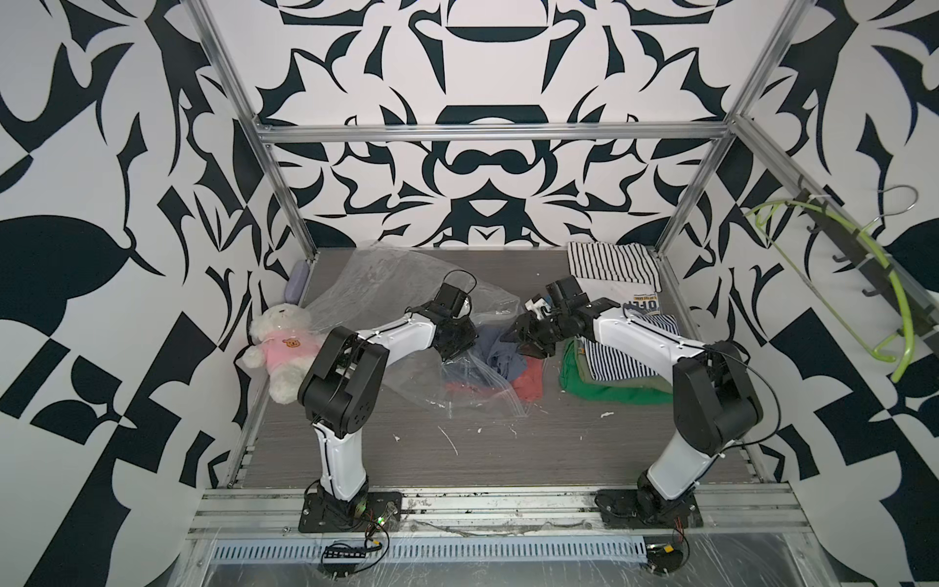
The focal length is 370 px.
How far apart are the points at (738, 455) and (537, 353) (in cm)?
51.1
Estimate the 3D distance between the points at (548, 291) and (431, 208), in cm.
53.7
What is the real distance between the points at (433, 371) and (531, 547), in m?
0.417
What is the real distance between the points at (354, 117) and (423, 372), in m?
0.660
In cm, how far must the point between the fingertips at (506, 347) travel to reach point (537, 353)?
8.5
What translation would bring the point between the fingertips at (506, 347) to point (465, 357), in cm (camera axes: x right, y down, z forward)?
-9.7, 3.0, 2.6
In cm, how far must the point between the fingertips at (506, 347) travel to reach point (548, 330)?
13.2
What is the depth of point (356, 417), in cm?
49.8
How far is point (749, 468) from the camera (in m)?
0.829
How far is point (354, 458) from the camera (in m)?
0.606
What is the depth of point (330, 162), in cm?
102.3
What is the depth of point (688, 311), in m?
1.134
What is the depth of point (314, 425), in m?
0.540
